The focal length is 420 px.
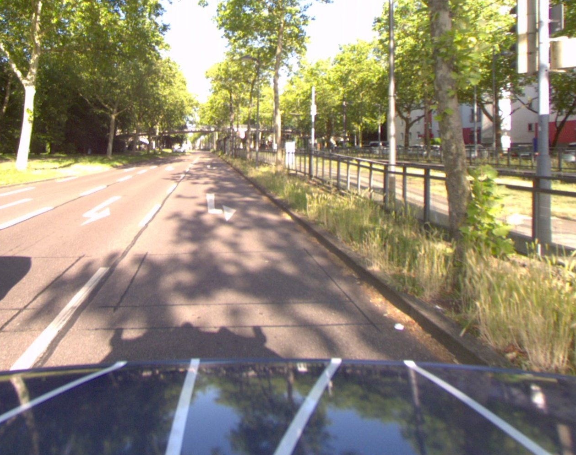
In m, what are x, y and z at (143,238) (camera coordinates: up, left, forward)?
(-0.24, 2.77, 7.55)

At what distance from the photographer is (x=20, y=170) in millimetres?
18938

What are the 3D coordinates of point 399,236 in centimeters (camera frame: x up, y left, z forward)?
(-9, -156, 705)

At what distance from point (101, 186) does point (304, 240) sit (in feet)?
41.1

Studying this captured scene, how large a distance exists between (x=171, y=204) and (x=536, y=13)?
9111 millimetres

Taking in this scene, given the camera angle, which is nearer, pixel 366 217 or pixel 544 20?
pixel 544 20

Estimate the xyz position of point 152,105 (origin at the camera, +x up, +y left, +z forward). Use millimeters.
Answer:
(14779, 17136, 47949)

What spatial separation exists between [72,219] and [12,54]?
20308 millimetres

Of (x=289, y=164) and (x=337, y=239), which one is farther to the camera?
(x=289, y=164)

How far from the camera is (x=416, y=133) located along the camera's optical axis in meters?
79.8

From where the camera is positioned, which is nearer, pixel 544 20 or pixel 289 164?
pixel 544 20

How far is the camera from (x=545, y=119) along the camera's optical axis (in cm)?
617

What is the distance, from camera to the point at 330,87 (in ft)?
166

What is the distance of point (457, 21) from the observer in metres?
4.42

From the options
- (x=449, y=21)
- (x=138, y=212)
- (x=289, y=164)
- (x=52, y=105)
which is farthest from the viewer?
(x=52, y=105)

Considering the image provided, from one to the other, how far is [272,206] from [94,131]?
4883 centimetres

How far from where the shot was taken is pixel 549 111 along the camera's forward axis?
6.15m

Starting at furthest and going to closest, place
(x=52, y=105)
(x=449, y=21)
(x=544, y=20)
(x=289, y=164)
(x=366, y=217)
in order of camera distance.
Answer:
(x=52, y=105)
(x=289, y=164)
(x=366, y=217)
(x=544, y=20)
(x=449, y=21)

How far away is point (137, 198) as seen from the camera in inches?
518

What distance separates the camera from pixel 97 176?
897 inches

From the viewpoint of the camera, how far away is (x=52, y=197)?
43.4 ft

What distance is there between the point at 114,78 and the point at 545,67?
33275mm

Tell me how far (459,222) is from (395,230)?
121 inches
